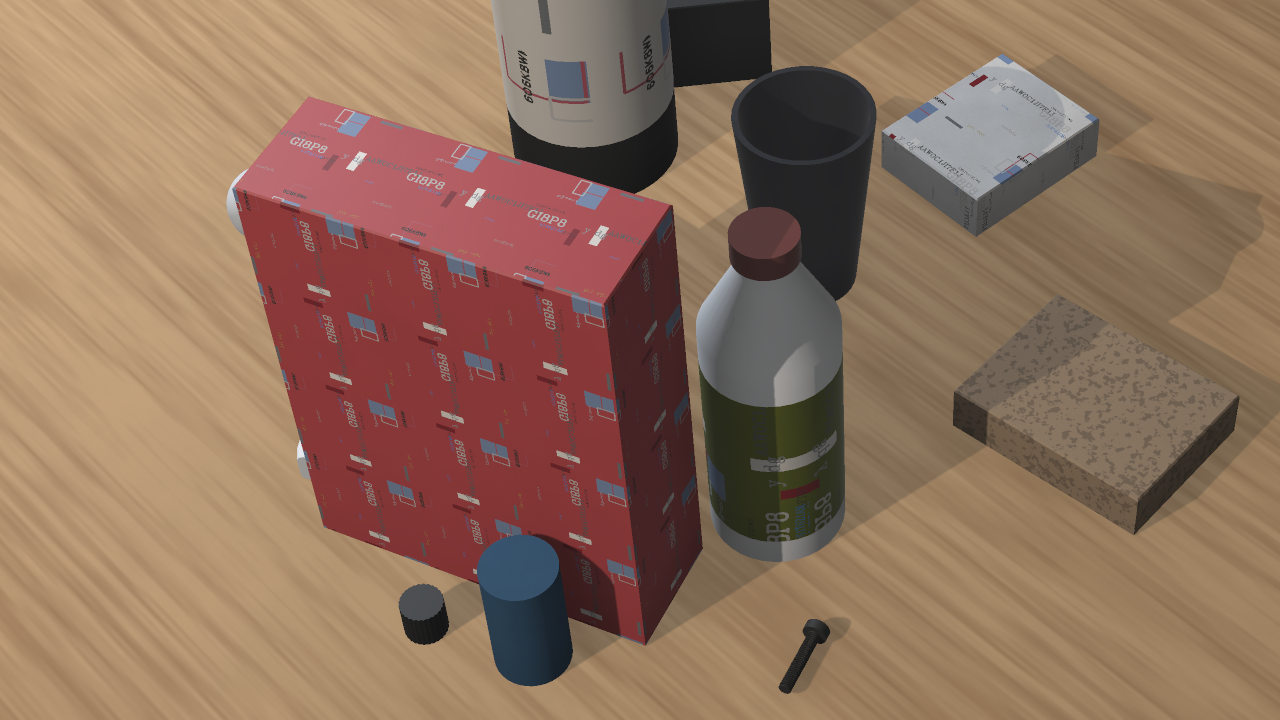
distance camera the bottle at (772, 395)
A: 67.4 inches
B: 41.2 inches
C: 25.1 inches
D: 15.4 inches
B

How far does the box at (989, 144) lie from the point of view of this shot?
A: 34.6 inches
B: 24.1 inches
C: 49.8 inches
C

What's the distance from my viewpoint to the cylinder at (525, 609)?
A: 41.5 inches
B: 73.3 inches
C: 23.5 inches
D: 129.6 inches
A

Given 21 inches, is pixel (700, 434) nearer the camera than that?
A: Yes
B: No
B

what depth is pixel (385, 1) at
A: 55.8 inches
B: 116.9 inches
A

